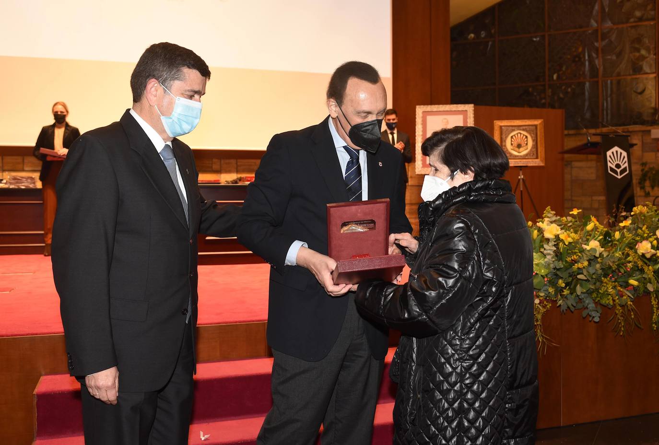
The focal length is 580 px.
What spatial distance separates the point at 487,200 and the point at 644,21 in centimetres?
1028

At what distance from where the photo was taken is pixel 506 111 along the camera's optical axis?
777 centimetres

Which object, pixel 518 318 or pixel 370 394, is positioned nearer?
pixel 518 318

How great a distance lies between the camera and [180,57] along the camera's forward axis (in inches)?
69.0

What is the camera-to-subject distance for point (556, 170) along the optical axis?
801 centimetres

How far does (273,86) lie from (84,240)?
5.08 meters

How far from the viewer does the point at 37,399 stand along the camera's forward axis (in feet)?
8.72

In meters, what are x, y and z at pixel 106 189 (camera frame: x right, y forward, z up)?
(-0.60, 1.57, 0.09)

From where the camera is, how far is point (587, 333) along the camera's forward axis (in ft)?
10.8

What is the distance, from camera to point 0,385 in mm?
2760

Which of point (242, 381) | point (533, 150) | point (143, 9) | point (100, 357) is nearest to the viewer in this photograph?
point (100, 357)

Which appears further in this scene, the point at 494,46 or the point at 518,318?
the point at 494,46

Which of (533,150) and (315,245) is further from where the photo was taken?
(533,150)

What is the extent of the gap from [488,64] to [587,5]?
1.95 meters

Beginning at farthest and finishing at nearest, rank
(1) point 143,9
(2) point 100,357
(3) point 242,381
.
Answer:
(1) point 143,9, (3) point 242,381, (2) point 100,357

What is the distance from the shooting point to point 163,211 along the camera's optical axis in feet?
5.57

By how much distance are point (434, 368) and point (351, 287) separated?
14.6 inches

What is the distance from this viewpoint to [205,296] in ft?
13.5

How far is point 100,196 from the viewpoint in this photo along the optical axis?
1.56 meters

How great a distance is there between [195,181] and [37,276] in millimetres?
3713

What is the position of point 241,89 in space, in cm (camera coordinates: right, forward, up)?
(-98, 642, 147)

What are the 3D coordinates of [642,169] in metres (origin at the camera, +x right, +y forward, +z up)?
(5.31, 9.84, 0.89)

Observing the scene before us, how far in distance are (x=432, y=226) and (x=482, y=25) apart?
10.7 m
